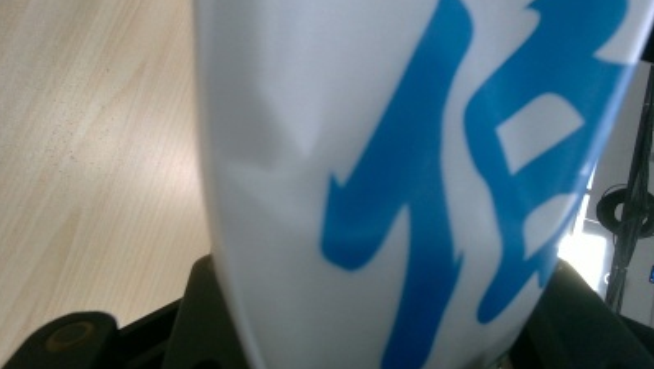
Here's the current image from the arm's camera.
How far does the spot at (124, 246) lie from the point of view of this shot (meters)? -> 0.225
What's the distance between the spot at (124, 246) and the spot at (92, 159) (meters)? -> 0.074
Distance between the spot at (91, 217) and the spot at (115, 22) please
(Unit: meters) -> 0.098
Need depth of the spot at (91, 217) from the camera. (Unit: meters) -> 0.186
